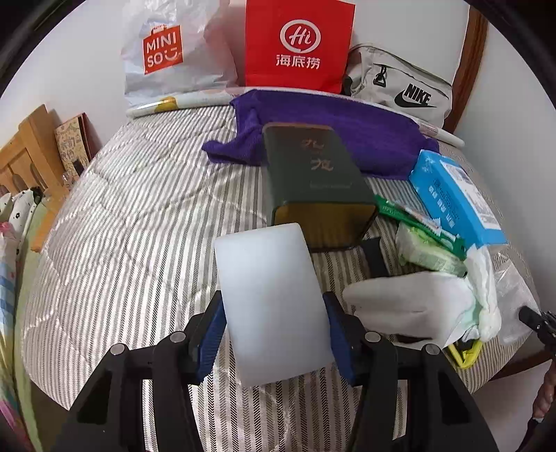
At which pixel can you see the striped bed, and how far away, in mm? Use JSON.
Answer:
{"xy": [139, 209], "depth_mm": 202}

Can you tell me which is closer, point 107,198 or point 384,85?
point 107,198

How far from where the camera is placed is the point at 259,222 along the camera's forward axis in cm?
20.0

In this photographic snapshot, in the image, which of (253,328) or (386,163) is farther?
(386,163)

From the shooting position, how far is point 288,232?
0.118m

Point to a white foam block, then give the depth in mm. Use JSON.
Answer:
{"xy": [271, 299], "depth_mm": 99}

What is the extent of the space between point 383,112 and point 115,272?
1.721 ft

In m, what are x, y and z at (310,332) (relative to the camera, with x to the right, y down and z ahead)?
(0.018, 0.046, 0.099)

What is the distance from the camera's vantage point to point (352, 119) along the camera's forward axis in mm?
347

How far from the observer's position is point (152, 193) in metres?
0.215

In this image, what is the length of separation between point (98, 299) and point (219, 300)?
0.461 ft

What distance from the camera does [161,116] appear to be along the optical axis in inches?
13.16

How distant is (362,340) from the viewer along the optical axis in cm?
7.4

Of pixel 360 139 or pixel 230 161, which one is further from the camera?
pixel 360 139

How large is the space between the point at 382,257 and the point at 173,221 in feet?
0.665

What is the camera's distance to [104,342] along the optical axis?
121 millimetres

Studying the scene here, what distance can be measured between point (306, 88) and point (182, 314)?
498mm

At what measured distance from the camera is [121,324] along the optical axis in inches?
5.24

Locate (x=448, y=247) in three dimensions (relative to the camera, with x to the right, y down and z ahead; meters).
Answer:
(0.165, 0.006, 0.153)
